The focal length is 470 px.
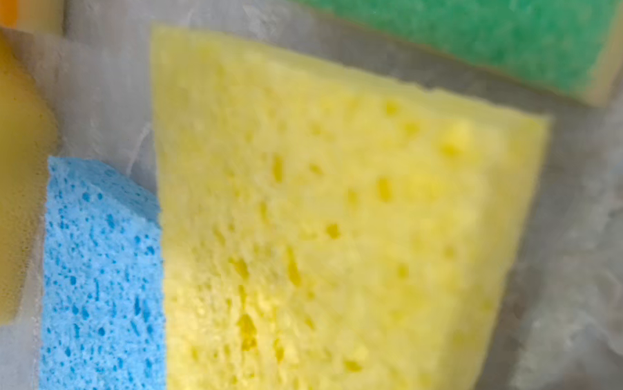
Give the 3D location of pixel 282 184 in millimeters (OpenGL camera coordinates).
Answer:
(-5, 1, -82)

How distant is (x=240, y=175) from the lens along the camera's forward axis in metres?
0.09

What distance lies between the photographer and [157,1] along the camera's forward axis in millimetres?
156

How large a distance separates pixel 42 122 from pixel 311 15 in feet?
0.41

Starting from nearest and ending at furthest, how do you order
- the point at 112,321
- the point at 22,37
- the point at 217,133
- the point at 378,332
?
the point at 378,332 → the point at 217,133 → the point at 112,321 → the point at 22,37

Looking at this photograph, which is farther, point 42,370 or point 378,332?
point 42,370

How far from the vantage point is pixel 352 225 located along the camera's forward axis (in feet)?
0.24

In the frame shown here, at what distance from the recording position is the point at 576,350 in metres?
0.08

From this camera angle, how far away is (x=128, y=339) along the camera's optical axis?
146 mm

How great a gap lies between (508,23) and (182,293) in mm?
83

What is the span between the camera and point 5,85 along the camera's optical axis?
0.640 ft

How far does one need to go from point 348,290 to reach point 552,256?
40 millimetres

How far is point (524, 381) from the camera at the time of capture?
83 millimetres

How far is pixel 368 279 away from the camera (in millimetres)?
71

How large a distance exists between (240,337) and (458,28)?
0.220ft

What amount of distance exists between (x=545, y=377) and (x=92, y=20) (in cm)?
17.5

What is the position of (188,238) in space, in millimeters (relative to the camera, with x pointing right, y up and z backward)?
(-26, -10, -104)

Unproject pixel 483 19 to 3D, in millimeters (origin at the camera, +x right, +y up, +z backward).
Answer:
(26, 24, -72)

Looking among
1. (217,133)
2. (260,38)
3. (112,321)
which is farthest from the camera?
(112,321)

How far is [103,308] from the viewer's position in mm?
154

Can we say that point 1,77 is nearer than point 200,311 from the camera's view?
No

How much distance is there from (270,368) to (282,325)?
0.035 ft
